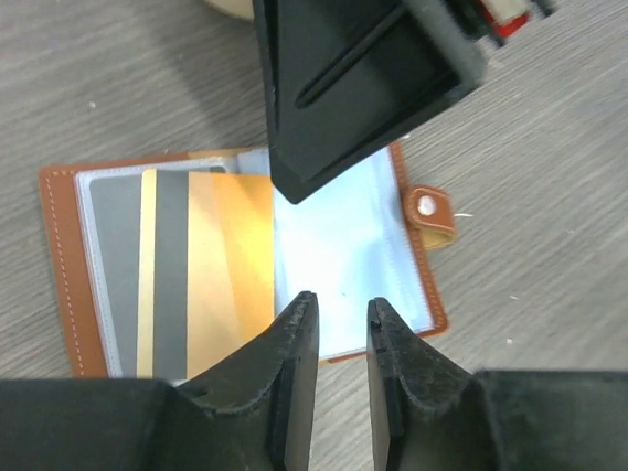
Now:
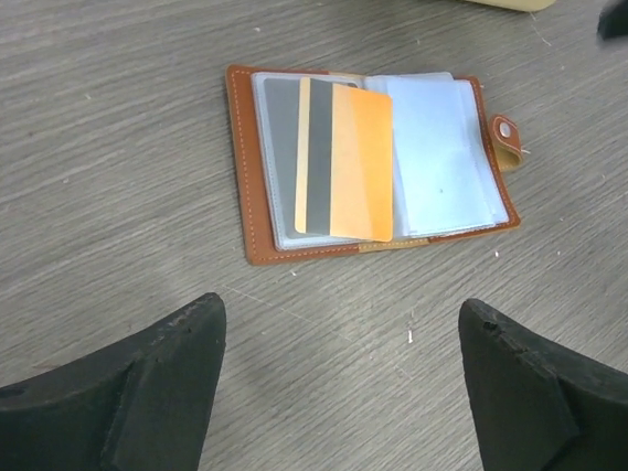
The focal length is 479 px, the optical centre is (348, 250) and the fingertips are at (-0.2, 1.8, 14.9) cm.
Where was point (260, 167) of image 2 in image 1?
[89, 302]
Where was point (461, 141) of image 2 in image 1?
[372, 221]
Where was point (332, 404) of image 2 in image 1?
out of view
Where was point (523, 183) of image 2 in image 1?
[462, 258]
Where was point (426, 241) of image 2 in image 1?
[325, 361]
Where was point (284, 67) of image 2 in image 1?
[127, 154]
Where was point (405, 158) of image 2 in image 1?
[295, 257]
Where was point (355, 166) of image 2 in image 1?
[222, 282]
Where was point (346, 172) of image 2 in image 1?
[208, 293]
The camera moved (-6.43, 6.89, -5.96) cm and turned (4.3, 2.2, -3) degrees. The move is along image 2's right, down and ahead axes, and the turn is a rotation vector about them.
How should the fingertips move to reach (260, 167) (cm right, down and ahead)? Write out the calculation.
In image 1: (89, 302)
Lens distortion: small
With the camera's turn undone = (89, 302) rotated by (-4.3, -2.2, 3) degrees = (58, 326)
Parallax in x = 58 - 260 = -202 px
Pixels from centre = 58 - 348 = -290 px
Depth = (focal length × move right - pixels from centre × move ahead) / parallax = (479 × (-6.43) - (-290) × (-5.96)) / (-202) = (-3079.97 - 1728.4) / (-202) = -4808.37 / (-202) = 23.8 cm
Right of the camera = (x - centre x) × depth / focal length = (260 - 348) × 23.8 / 479 = -4.4 cm
Down from the camera = (y - centre y) × depth / focal length = (167 - 250) × 23.8 / 479 = -4.1 cm
From the fingertips = (right, down, depth) - fingertips = (-4.4, -4.1, 23.8) - (-0.2, 1.8, 14.9) = (-4.2, -5.9, 8.9) cm
If I closed now, would that point be between the fingertips? no
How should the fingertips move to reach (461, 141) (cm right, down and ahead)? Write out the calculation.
In image 1: (372, 221)
Lens distortion: small
With the camera's turn undone = (372, 221) rotated by (-4.3, -2.2, 3) degrees = (354, 258)
Parallax in y = 258 - 141 = 117 px
Pixels from centre = 258 - 250 = 8 px
Depth = (focal length × move down - pixels from centre × move ahead) / parallax = (479 × 6.89 - 8 × (-5.96)) / 117 = (3300.31 - (-47.68)) / 117 = 3347.99 / 117 = 28.6 cm
Right of the camera = (x - centre x) × depth / focal length = (461 - 348) × 28.6 / 479 = 6.7 cm
Down from the camera = (y - centre y) × depth / focal length = (141 - 250) × 28.6 / 479 = -6.5 cm
From the fingertips = (right, down, depth) - fingertips = (6.7, -6.5, 28.6) - (-0.2, 1.8, 14.9) = (6.9, -8.3, 13.7) cm
If I closed now, would that point be between the fingertips? no
